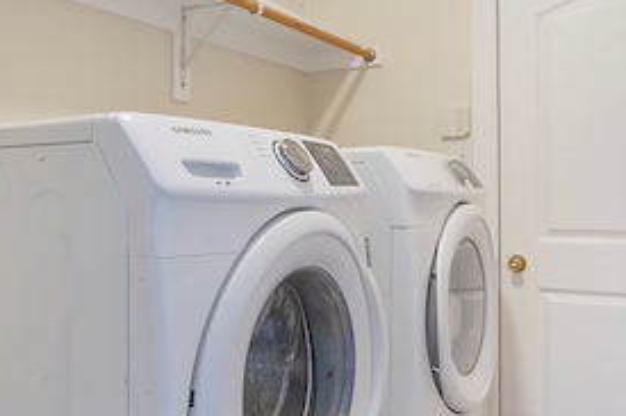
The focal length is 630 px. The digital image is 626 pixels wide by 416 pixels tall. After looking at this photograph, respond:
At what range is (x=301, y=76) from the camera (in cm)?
271

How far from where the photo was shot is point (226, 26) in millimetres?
2117

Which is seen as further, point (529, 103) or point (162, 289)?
point (529, 103)

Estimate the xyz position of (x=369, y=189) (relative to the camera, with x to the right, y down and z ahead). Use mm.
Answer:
(138, -46, 1548)

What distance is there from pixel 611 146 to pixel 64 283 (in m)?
1.88

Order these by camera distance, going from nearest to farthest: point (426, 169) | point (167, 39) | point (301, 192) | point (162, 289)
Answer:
point (162, 289), point (301, 192), point (426, 169), point (167, 39)

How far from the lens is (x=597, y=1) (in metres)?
2.19

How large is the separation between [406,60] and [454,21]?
0.76 ft

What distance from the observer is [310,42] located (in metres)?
2.44

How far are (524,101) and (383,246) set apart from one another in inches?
42.5

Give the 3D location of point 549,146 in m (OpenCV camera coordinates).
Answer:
(0.84, -0.22, 2.27)

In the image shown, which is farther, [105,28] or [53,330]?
[105,28]

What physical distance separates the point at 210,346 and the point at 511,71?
1824 millimetres

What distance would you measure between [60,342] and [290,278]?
0.41 m

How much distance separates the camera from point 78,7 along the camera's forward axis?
1675 mm

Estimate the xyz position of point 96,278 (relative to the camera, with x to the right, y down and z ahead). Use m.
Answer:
(-0.31, 0.10, 0.89)

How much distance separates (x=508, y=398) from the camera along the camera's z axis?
2.36m

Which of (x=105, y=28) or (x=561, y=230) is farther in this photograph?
(x=561, y=230)

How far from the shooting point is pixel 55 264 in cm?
93

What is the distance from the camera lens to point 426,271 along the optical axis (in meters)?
1.58

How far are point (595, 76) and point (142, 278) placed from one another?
6.19ft

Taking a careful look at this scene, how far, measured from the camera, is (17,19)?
1.52 meters

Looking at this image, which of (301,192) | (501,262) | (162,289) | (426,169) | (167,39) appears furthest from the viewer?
(501,262)
